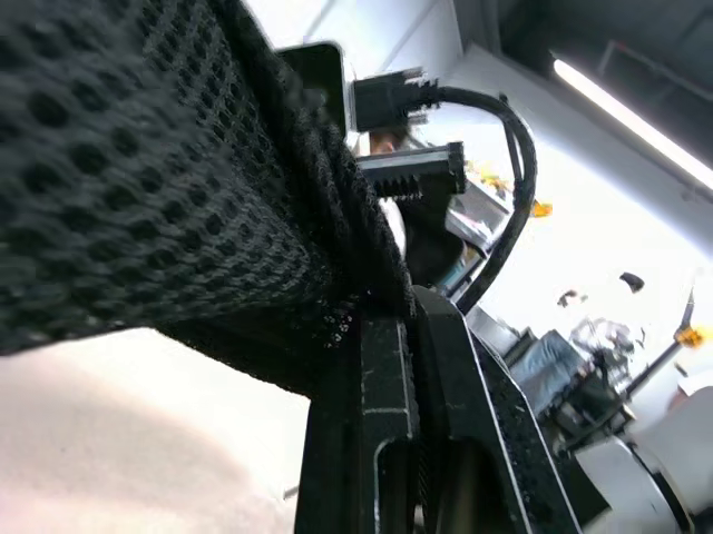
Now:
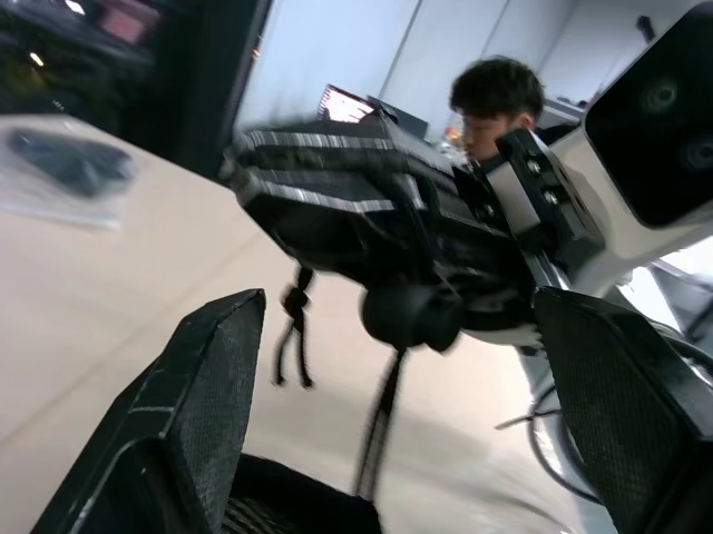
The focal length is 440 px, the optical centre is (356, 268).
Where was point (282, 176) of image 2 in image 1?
moved
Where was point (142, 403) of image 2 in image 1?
on the gripper
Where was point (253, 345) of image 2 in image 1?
on the gripper
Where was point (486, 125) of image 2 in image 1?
hidden
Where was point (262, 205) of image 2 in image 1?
moved
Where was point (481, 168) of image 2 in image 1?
moved
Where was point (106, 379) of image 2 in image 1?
out of view
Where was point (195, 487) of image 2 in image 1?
on the gripper
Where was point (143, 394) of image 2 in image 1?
on the gripper
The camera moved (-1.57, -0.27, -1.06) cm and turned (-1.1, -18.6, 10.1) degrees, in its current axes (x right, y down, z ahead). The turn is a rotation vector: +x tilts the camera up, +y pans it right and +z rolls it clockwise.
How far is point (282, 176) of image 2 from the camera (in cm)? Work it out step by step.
In image 1: it moved, so can't triangulate
Depth: about 8.3 cm
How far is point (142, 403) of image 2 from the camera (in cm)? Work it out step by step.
In image 1: it moves with the camera, so can't triangulate
Depth: about 6.1 cm
